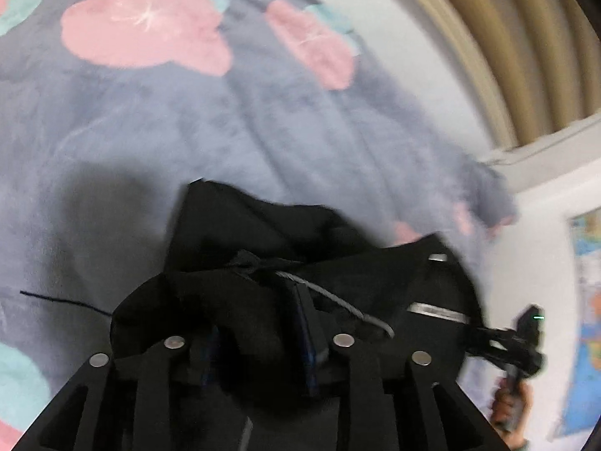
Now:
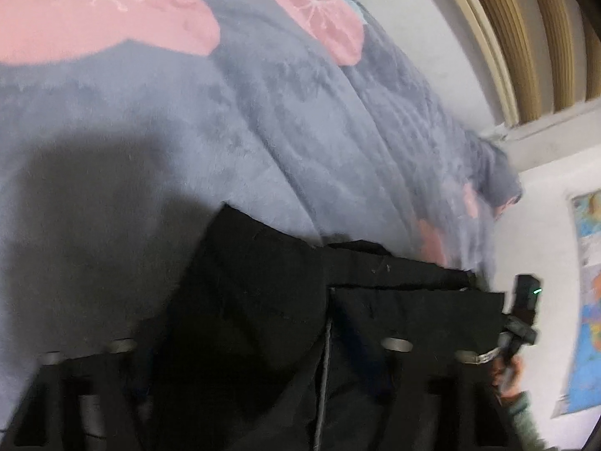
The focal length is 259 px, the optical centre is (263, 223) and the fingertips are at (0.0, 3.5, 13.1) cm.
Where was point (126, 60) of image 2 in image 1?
[167, 75]
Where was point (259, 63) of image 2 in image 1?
[257, 84]
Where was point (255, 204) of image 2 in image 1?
[238, 182]
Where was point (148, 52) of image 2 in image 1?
[182, 71]
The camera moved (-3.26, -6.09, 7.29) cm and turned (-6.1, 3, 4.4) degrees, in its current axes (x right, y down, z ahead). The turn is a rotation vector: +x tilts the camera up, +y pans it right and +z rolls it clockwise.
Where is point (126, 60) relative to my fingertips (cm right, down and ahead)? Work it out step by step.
In image 1: (167, 75)
Lens distortion: large, but it mostly cancels out here
With the camera's turn undone = (167, 75) rotated by (6.1, -3, -4.4) degrees = (130, 41)
Disparity in y = 41 - 60 = -19 px
Pixels from centre = 41 - 223 = -182 px
Depth = (focal length * move down - pixels from centre * move ahead) / disparity = (259 * (-6.09) - (-182) * 7.29) / (-19) = (-1577.31 - (-1326.78)) / (-19) = -250.53 / (-19) = 13.2 cm
Right of the camera ≈ -9.4 cm
Down from the camera ≈ -11.1 cm
From the fingertips = (right, down, depth) - fingertips = (-9.4, -11.1, 13.2) - (0.0, 3.5, 13.1) = (-9.4, -14.6, 0.1) cm
Would closing now pinch that exact spot? no
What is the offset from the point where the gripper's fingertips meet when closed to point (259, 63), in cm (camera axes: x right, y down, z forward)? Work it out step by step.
In image 1: (257, 84)
Lens distortion: large, but it mostly cancels out here
With the camera's turn undone = (257, 84) rotated by (6.1, -3, -4.4) degrees = (230, 47)
Disparity in x = 230 - 259 = -29 px
Pixels from centre = 230 - 263 = -33 px
Depth = (focal length * move right - pixels from centre * move ahead) / disparity = (259 * (-3.26) - (-33) * 7.29) / (-29) = (-844.34 - (-240.57)) / (-29) = -603.77 / (-29) = 20.8 cm
Right of the camera ≈ -0.4 cm
Down from the camera ≈ -14.9 cm
From the fingertips = (right, down, depth) - fingertips = (-0.4, -14.9, 20.8) - (0.0, 3.5, 13.1) = (-0.4, -18.4, 7.7) cm
Would closing now pinch that exact spot? no
